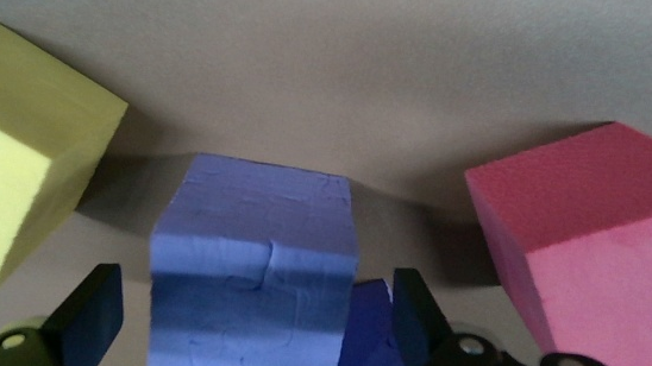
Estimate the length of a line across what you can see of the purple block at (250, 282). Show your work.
Physical size ≈ 5.8 cm
Endpoints: (151, 266), (348, 298)
Size in the image = √((348 − 151)² + (298 − 266)²) = 200 px
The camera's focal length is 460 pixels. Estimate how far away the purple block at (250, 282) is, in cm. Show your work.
Depth = focal length × physical size ÷ size in the image = 460 × 5.8 ÷ 200 = 13.3 cm
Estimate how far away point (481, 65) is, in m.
0.173
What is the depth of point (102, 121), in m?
0.164
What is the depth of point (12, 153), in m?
0.130
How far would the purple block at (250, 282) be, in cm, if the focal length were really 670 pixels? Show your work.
Depth = focal length × physical size ÷ size in the image = 670 × 5.8 ÷ 200 = 19.4 cm
